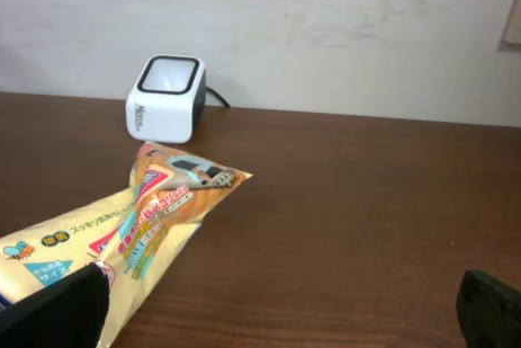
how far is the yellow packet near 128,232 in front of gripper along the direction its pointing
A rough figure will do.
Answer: 6 in.
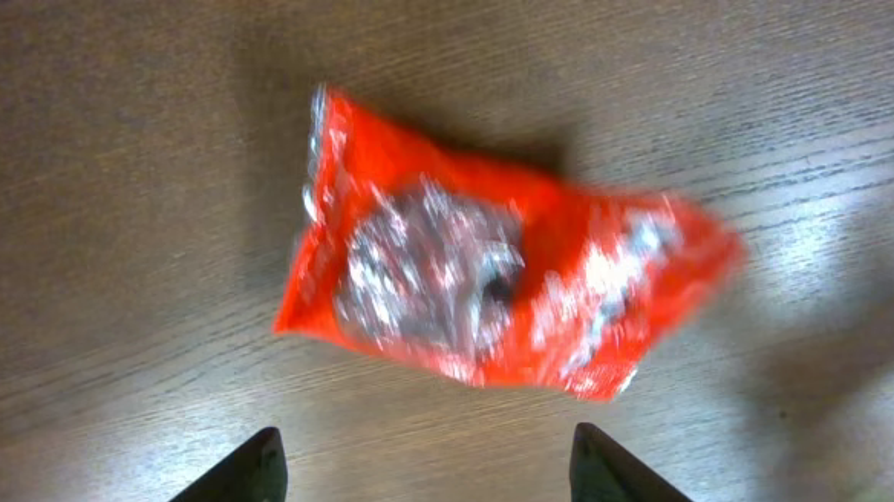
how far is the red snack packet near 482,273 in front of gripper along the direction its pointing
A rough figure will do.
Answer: 4 in.
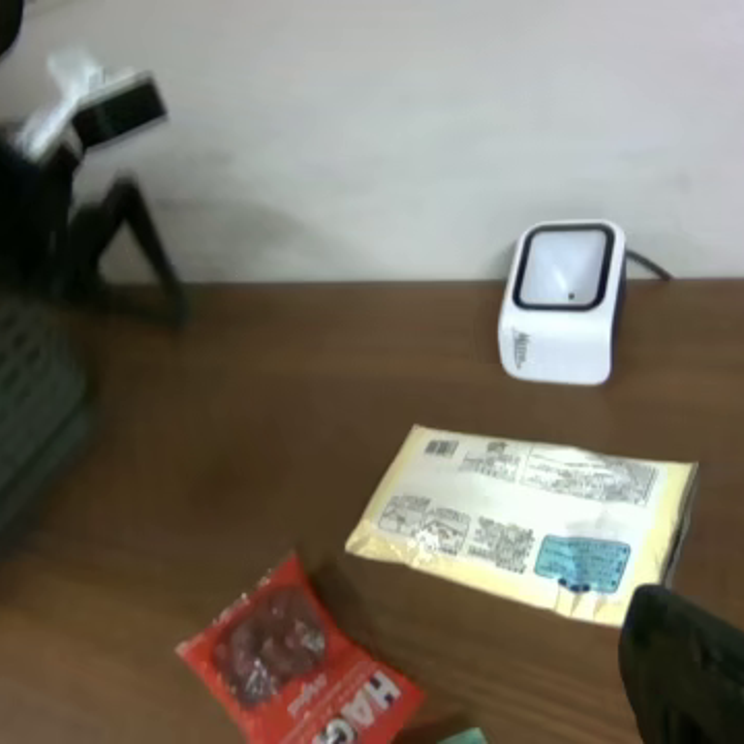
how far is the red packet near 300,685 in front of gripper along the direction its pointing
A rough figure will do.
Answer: 9 in.
